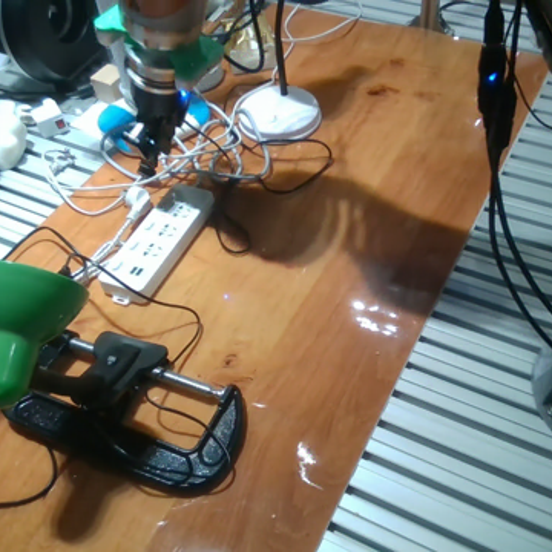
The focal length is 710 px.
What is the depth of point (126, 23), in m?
0.829
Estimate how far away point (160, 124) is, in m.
0.975
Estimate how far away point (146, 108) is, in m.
0.935
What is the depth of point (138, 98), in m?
0.930
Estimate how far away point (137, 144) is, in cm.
95.4
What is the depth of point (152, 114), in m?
0.941
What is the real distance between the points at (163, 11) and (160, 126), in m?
0.220
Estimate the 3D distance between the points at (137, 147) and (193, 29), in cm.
20.1
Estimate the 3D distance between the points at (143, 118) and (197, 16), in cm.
19.3
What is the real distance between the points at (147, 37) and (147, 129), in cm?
16.6
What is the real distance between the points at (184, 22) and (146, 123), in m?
0.188
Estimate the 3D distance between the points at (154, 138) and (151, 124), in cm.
3.9
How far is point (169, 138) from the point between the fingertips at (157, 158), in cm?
3.9
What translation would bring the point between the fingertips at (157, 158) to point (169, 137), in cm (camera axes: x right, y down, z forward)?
2.3, -2.9, -1.9
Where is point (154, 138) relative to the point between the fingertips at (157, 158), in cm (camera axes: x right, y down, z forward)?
1.2, -1.6, -7.1
